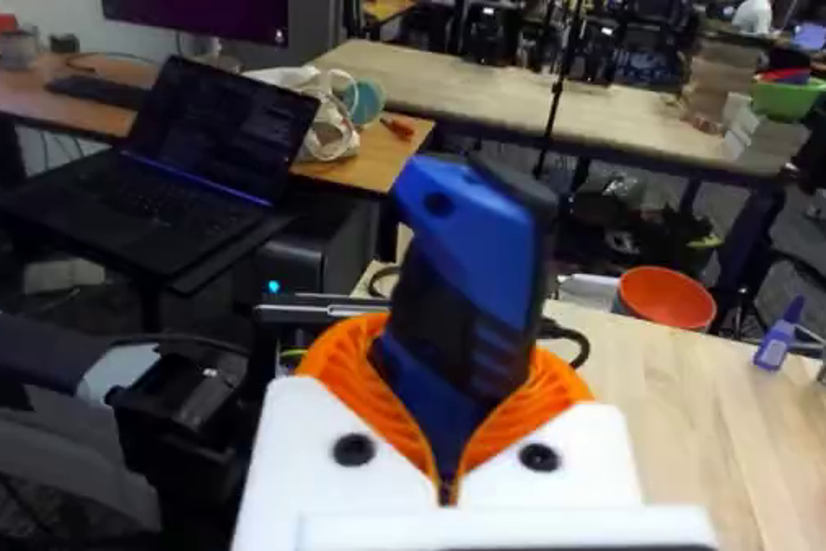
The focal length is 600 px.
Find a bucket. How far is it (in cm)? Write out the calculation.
Location: (663, 299)
Edges: (620, 285), (715, 309)
Size in pixels = √((715 - 620)² + (309 - 285)²) = 98 px
Actual size ≈ 15.1 cm
Distance from the camera = focal length · actual size / size in pixels = 600 · 15.1 / 98 = 92.4 cm
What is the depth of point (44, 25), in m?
1.96
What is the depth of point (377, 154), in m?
1.49
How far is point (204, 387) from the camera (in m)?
0.36
